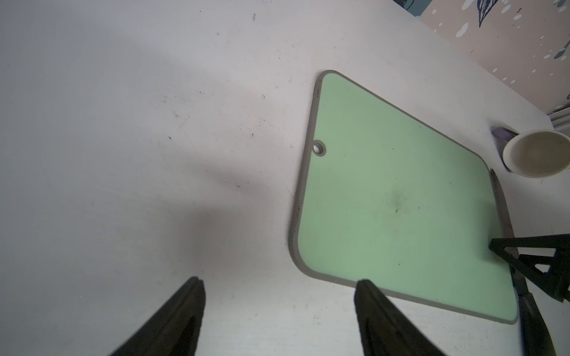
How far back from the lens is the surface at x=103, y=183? about 5.5 in
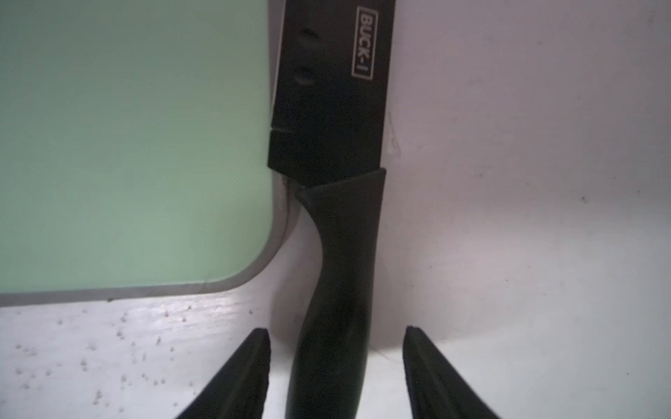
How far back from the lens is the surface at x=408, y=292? about 4.4 in
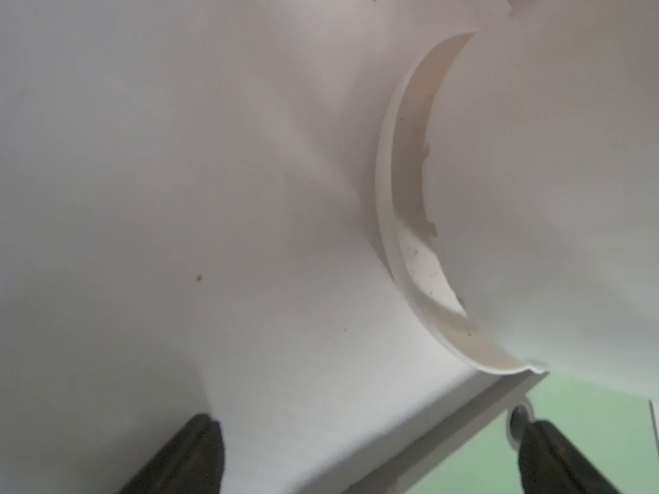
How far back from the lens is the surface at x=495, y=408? about 6.3 in
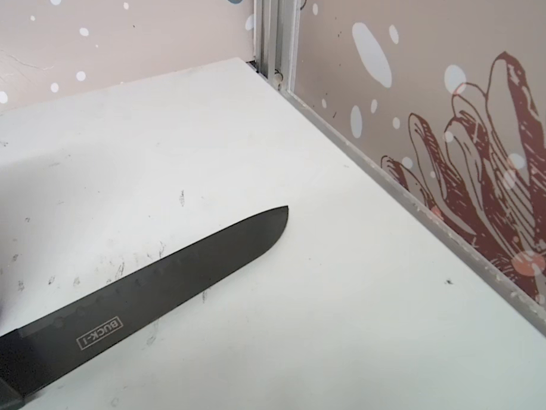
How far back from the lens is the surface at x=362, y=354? about 8.6 in
